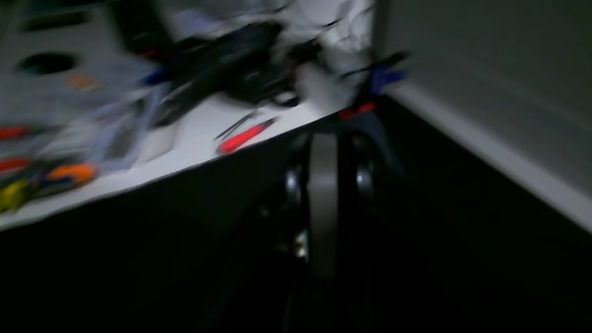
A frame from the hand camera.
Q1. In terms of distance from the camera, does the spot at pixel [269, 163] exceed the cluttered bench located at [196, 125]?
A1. no

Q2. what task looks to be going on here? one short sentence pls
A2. No clear task is visible; the camera is just over a dark area beside a worktop with tools on it.

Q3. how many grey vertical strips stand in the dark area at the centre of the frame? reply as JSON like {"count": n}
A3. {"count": 1}

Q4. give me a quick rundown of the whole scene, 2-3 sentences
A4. A pale worktop runs across the upper left, covered with hand tools, dark gear and clear plastic containers, mostly blurred. The lower part of the frame is very dark, with a grey vertical shape and a few glints near the middle. A plain grey panel or wall slopes down the right side.

